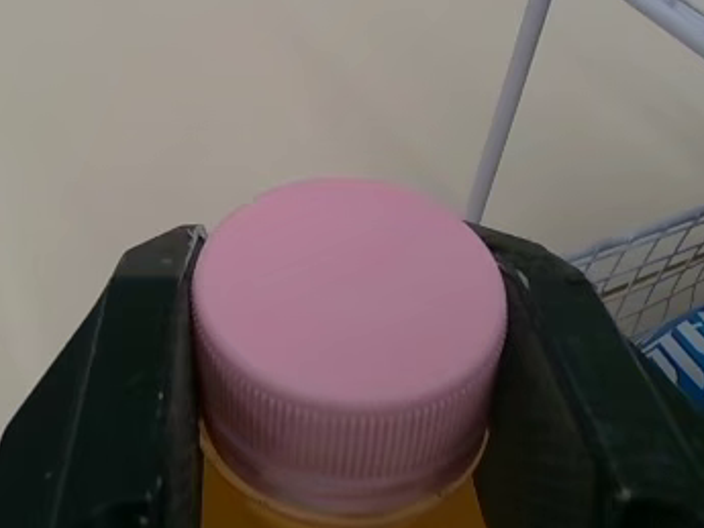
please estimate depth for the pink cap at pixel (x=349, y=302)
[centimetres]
7.5 centimetres
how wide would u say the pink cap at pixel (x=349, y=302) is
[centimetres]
2.7 centimetres
